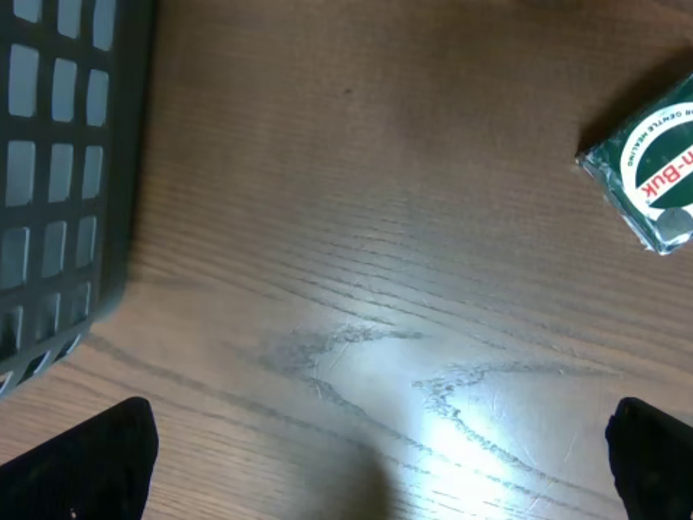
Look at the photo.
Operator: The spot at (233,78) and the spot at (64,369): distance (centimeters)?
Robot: The distance is about 23.1 cm.
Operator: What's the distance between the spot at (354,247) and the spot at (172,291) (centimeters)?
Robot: My estimate is 12.3 cm.
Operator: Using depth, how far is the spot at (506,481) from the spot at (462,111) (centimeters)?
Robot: Straight line: 22.0 cm.
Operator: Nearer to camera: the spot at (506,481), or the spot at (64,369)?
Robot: Looks like the spot at (506,481).
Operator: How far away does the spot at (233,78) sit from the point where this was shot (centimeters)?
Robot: 27.5 cm or so.
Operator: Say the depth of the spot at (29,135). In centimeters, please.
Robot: About 19.7 cm.
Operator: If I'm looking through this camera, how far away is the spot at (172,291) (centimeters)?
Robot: Depth: 30.7 cm.
